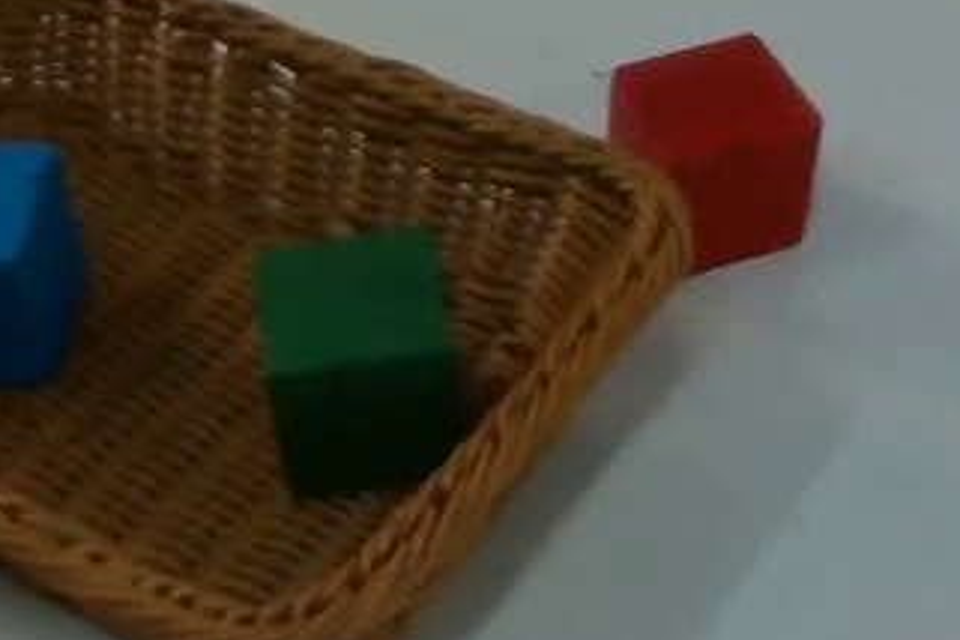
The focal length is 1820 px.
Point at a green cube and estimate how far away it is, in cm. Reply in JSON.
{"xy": [357, 336], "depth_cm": 47.0}
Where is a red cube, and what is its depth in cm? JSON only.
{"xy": [716, 115], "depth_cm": 54.5}
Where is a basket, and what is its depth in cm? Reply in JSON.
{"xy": [222, 130], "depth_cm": 57.6}
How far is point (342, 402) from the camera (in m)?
0.474
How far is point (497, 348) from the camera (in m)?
0.536
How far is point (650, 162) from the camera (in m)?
0.553
